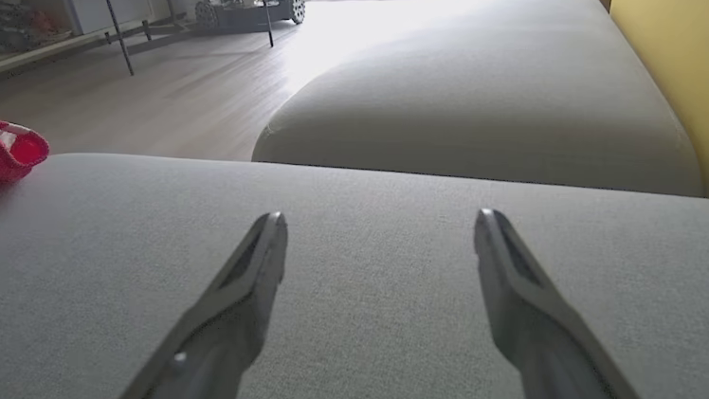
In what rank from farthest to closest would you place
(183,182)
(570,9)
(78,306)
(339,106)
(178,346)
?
(570,9)
(339,106)
(183,182)
(78,306)
(178,346)

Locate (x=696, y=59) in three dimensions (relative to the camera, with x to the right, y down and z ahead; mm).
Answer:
(437, -177, 562)

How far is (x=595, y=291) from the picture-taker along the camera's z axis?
0.263 m

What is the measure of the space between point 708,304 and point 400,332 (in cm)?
16.4

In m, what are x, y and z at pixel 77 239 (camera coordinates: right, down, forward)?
(-0.207, 0.030, 0.364)

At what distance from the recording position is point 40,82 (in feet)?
7.145

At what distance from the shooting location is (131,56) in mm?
2425

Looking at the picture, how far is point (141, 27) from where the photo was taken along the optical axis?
262.1 centimetres

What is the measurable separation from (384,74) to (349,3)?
269.5 cm

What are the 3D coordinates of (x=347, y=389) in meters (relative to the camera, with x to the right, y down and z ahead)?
(-0.002, 0.087, 0.228)

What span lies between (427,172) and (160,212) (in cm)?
29.9

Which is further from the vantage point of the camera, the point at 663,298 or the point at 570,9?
the point at 570,9

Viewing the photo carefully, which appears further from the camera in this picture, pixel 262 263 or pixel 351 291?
pixel 351 291

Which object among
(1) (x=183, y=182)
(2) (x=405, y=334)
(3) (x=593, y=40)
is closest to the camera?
(2) (x=405, y=334)

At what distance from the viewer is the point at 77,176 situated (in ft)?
1.545

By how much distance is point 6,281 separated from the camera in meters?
0.332

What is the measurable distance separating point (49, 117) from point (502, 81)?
1.762 m

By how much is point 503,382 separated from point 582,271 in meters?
0.097

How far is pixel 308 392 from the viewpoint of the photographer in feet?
0.749

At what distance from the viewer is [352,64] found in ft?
2.484

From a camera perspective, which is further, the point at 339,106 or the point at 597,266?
the point at 339,106

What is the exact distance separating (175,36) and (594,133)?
95.00 inches

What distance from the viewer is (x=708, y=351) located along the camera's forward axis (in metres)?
0.223
